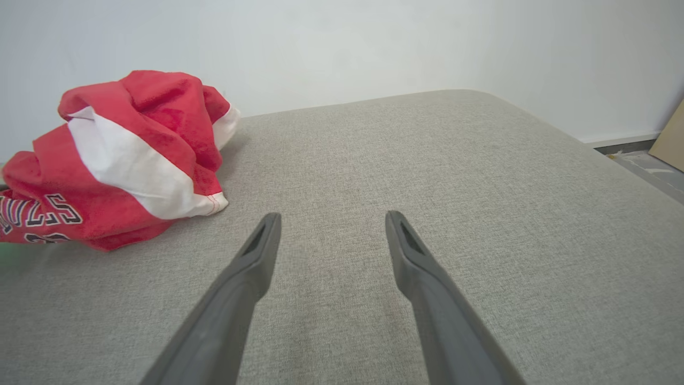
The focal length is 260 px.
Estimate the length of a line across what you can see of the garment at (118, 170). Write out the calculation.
True size ~ 14.3 cm
Opposite edges: (112, 250), (126, 76)
Apparent size = sqrt((126 - 112)**2 + (250 - 76)**2) = 175 px
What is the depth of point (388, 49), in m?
0.545
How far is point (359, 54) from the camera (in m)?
0.543
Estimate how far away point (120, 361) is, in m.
0.145
